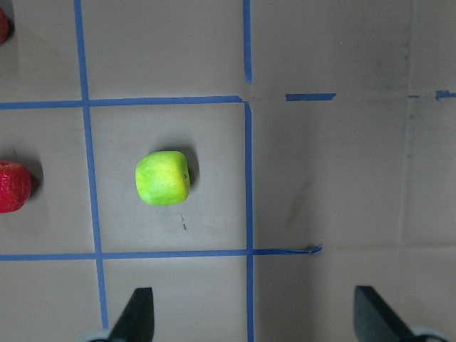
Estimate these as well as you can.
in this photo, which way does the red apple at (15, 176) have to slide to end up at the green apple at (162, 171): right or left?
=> right
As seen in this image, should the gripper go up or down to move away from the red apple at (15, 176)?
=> down
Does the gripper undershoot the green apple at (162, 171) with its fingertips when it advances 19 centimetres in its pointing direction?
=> yes
